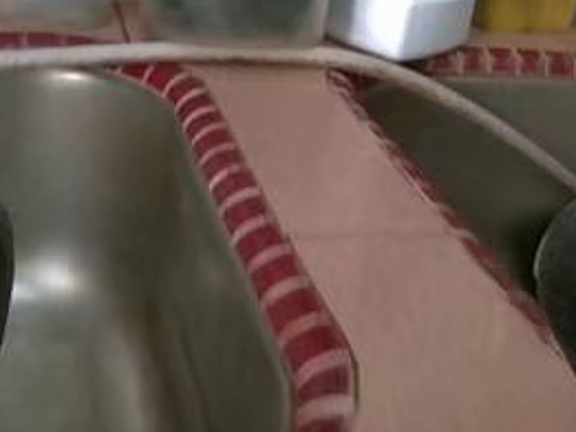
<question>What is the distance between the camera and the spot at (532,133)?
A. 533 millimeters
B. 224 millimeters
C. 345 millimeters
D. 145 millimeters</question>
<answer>A. 533 millimeters</answer>
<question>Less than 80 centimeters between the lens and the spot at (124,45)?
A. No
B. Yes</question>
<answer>B. Yes</answer>
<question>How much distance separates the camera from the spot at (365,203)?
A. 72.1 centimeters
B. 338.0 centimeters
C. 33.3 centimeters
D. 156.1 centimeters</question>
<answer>C. 33.3 centimeters</answer>
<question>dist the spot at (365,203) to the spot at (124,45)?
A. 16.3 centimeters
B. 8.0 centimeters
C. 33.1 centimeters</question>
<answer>A. 16.3 centimeters</answer>
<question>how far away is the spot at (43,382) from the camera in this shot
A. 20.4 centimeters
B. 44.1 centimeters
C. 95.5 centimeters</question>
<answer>B. 44.1 centimeters</answer>
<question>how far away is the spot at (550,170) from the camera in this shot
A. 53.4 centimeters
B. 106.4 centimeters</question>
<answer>A. 53.4 centimeters</answer>
